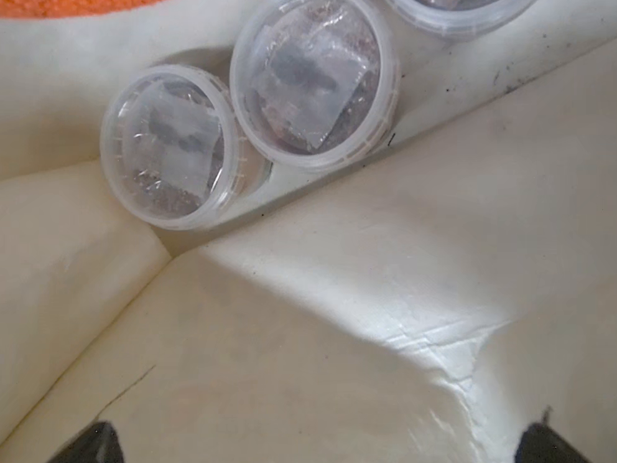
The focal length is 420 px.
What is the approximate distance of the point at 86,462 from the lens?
0.285ft

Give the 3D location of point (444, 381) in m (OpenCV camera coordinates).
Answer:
(0.050, 0.051, 0.155)

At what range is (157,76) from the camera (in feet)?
0.608

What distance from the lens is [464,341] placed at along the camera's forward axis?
159mm

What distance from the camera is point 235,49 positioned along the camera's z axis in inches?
7.07

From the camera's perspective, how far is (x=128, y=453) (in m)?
0.132

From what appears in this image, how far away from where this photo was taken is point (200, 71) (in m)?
0.185

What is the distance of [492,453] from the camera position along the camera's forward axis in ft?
0.435

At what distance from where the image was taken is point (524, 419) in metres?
0.132

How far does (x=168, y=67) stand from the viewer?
0.184 meters
